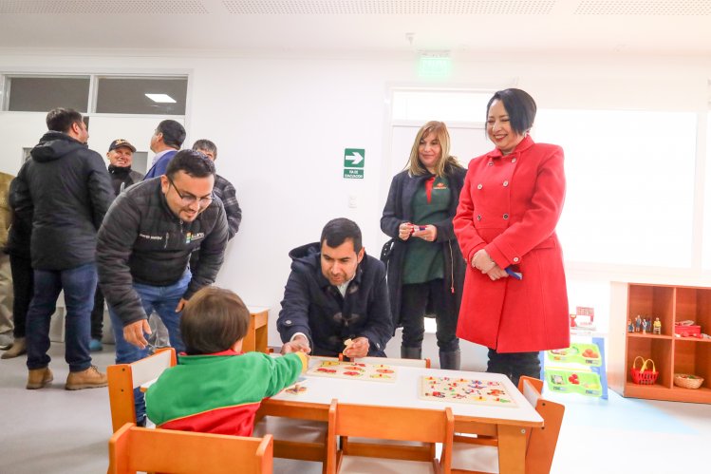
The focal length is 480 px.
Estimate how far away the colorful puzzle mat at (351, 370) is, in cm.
151.7
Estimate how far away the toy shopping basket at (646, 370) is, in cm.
339.3
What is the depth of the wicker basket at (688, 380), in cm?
336.0
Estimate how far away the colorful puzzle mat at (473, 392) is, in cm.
133.1
